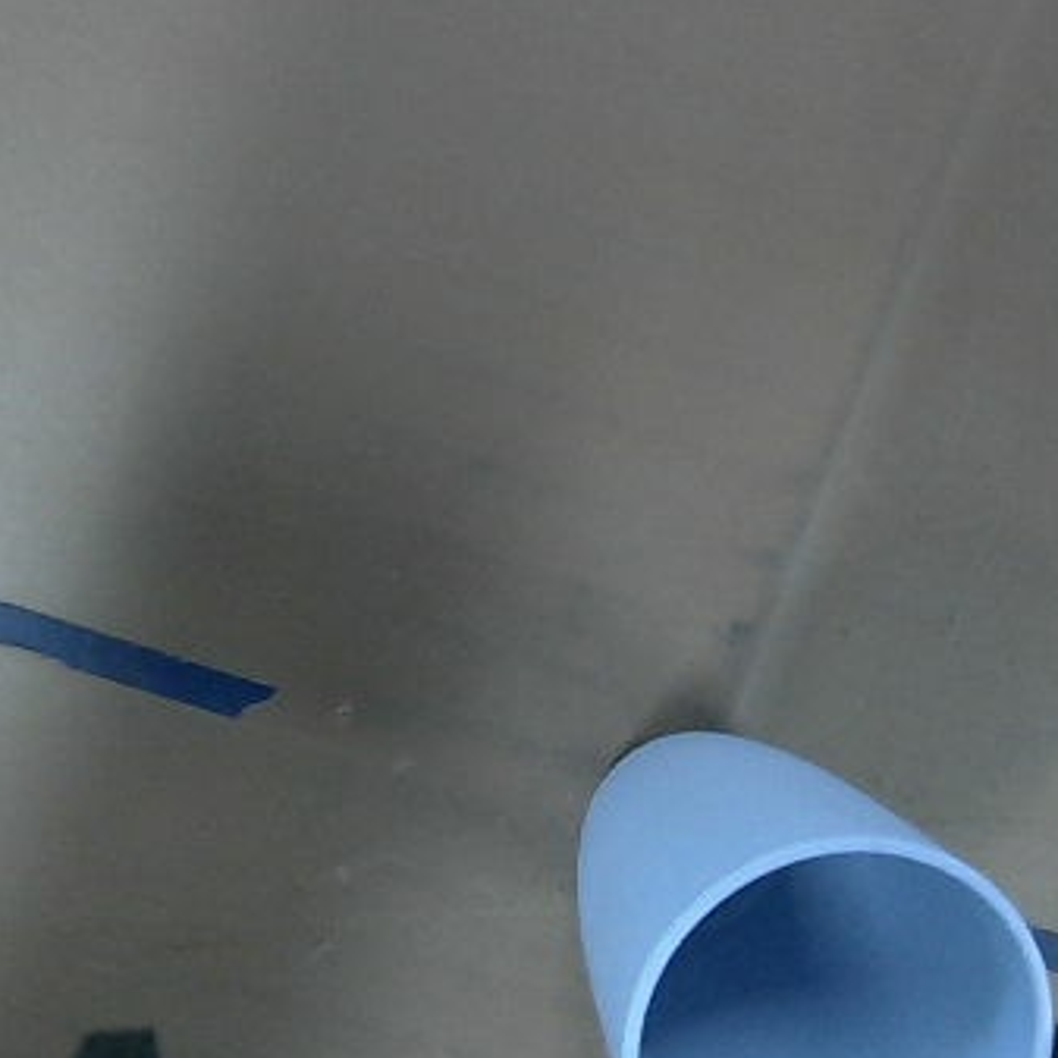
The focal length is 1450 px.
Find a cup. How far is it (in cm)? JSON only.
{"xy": [824, 999], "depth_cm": 32.7}
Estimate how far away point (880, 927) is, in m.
0.318
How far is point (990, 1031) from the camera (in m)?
0.276
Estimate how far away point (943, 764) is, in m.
0.365
